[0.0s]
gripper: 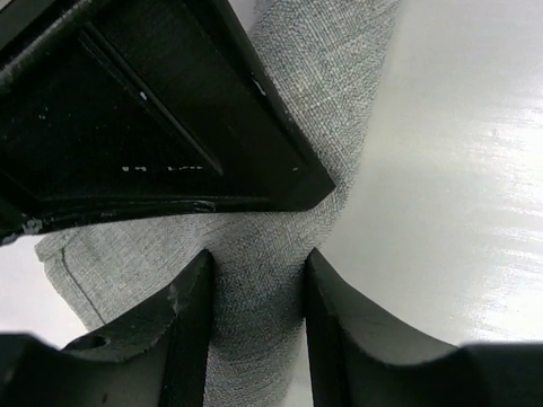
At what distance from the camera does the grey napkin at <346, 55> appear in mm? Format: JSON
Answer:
{"result_mm": 126}
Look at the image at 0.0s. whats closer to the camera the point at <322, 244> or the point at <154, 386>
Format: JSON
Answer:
{"result": "point at <154, 386>"}
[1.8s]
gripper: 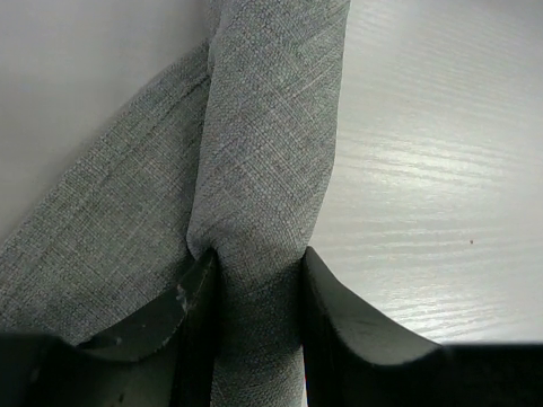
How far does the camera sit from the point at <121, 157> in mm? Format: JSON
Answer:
{"result_mm": 138}
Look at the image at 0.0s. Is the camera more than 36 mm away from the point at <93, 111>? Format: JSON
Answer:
{"result": true}
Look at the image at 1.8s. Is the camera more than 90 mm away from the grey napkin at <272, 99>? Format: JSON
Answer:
{"result": true}
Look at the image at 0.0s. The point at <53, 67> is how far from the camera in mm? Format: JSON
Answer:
{"result_mm": 76}
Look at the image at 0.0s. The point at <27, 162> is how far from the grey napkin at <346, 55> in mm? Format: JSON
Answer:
{"result_mm": 88}
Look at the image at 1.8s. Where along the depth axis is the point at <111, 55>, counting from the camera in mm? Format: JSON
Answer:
{"result_mm": 138}
